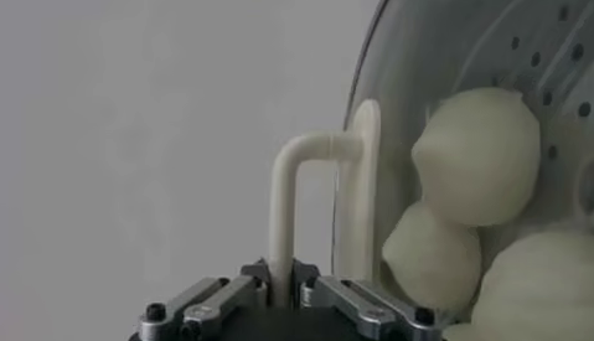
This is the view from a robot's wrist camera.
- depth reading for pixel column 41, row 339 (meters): 0.472
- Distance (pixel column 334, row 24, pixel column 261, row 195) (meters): 0.247
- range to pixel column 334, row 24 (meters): 0.548
